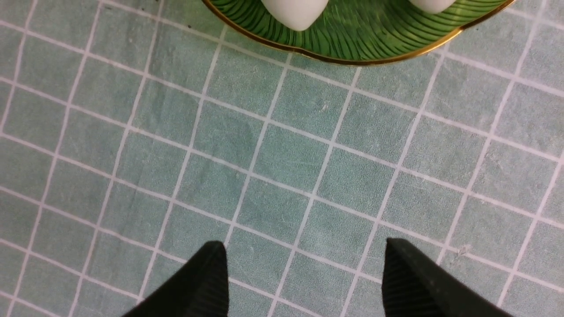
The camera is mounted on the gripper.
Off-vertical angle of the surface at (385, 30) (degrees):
59°
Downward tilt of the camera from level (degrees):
82°
